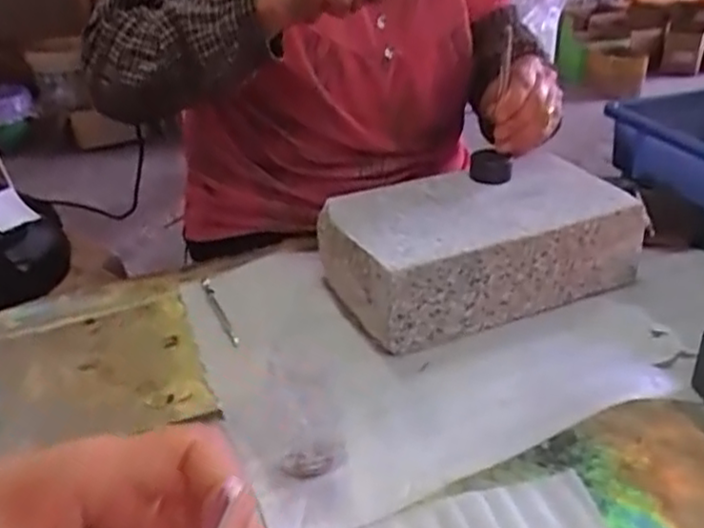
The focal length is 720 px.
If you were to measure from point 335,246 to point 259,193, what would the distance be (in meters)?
0.278

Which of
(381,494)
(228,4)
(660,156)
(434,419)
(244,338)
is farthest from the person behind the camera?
(660,156)

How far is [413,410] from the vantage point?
1.612ft

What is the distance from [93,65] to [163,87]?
10.3cm

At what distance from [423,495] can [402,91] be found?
1.732ft

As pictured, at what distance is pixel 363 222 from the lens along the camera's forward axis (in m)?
0.593

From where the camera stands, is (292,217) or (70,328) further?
(292,217)

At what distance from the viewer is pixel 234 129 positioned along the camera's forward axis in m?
0.849

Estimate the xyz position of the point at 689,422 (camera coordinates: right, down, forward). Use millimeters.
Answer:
(230, 108, 481)

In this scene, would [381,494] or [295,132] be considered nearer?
[381,494]

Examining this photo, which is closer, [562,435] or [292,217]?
[562,435]

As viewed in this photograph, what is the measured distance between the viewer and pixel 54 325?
0.620 meters

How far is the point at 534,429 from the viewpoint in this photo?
466mm

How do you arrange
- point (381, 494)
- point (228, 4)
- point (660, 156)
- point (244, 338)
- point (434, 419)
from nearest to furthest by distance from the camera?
point (381, 494) < point (434, 419) < point (244, 338) < point (228, 4) < point (660, 156)

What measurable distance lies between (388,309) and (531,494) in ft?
0.557

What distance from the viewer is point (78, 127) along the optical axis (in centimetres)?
265.1

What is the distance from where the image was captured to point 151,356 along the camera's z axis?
0.579m

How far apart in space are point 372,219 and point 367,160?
25.2 cm

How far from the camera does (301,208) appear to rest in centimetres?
84.2

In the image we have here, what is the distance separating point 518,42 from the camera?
88.1cm

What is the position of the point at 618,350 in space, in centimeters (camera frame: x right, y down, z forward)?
(20.4, 6.6, 54.2)

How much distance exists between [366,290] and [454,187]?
14.0cm

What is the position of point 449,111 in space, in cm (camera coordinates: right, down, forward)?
(11.4, -18.0, 83.8)
